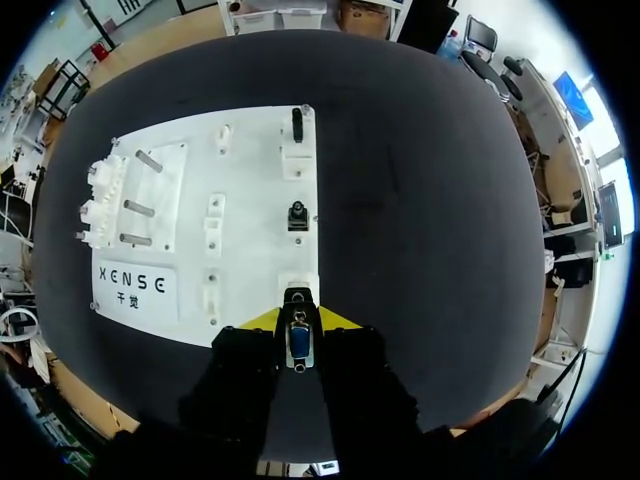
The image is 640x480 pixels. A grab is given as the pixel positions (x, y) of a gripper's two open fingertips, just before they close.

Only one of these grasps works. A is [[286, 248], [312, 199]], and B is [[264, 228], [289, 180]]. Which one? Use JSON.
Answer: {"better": "A", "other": "misses"}

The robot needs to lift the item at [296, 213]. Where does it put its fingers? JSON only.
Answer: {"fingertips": [[275, 220], [320, 221]]}

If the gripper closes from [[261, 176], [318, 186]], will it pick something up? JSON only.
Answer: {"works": false, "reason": "misses"}

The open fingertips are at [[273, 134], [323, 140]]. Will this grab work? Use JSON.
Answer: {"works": true}

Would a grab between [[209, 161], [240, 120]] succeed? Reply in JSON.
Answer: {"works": true}

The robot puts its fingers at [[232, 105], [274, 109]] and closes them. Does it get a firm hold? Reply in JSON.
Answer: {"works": false, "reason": "misses"}

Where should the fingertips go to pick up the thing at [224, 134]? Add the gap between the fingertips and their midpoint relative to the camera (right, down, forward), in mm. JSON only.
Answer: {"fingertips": [[212, 137], [239, 143]], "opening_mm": 35, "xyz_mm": [-85, -97, 192]}

